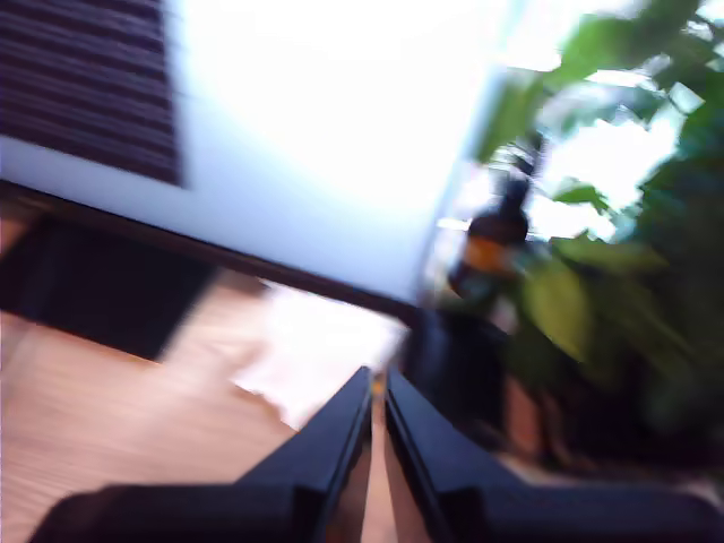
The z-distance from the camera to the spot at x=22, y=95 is 0.299 m.
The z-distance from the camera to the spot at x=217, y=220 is 0.324 m.
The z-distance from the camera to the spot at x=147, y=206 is 0.334 m.
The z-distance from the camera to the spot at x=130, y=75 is 0.269 m.
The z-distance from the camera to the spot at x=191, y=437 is 0.386 m.
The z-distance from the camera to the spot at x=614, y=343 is 0.278 m.
